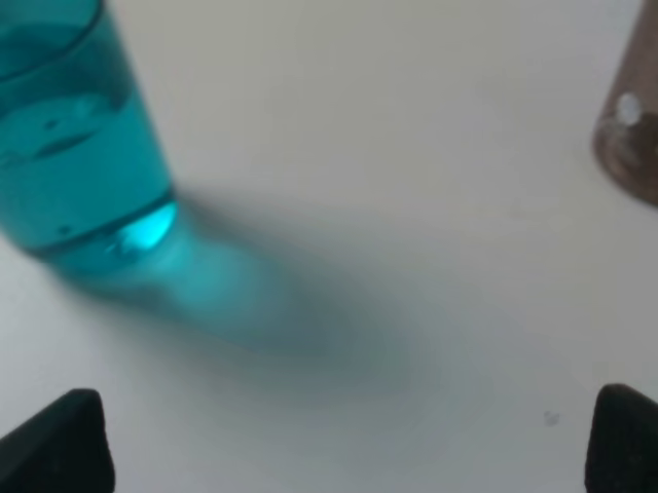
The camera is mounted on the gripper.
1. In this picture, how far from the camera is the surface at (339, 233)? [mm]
Roughly 244mm from the viewpoint.
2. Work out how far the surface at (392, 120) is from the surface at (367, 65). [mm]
About 37mm.
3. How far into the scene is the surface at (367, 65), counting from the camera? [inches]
The camera is 11.7in from the surface at (367, 65).
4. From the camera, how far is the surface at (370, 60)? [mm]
That's 299mm.
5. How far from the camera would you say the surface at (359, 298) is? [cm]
Approximately 22.7cm.
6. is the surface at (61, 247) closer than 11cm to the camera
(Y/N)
N.
